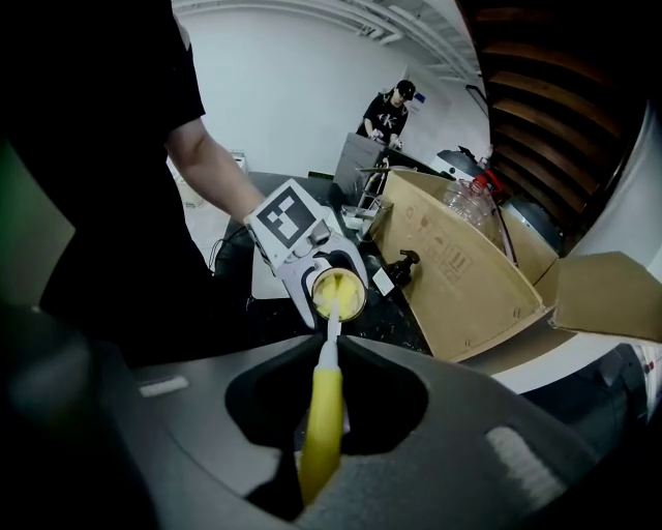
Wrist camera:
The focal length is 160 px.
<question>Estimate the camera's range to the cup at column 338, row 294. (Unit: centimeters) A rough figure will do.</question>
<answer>21</answer>
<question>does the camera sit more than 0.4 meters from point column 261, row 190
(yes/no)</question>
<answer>yes</answer>
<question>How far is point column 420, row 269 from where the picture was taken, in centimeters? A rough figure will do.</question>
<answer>36</answer>
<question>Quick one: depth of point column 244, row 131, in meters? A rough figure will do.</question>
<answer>1.52</answer>
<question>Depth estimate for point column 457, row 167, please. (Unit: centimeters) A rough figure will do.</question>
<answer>87</answer>
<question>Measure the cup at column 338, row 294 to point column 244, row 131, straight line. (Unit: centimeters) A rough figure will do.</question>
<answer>241</answer>
